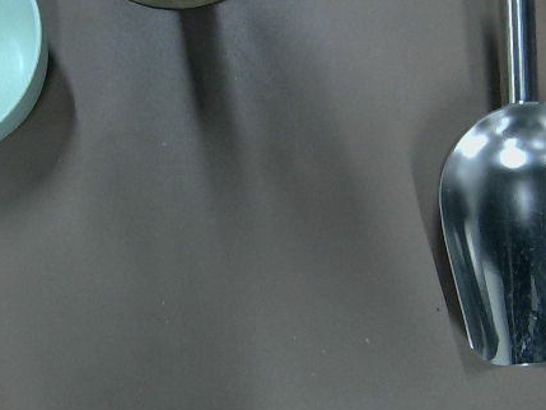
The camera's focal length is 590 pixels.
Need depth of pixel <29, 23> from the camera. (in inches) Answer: About 13.8in from the camera.
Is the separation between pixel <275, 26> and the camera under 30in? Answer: Yes.
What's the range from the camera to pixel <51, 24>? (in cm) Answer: Roughly 38.8cm.
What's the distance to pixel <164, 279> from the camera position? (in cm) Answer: It's roughly 35.9cm from the lens.
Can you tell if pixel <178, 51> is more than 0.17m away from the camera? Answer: Yes.
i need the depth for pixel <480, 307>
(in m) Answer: Roughly 0.337m.
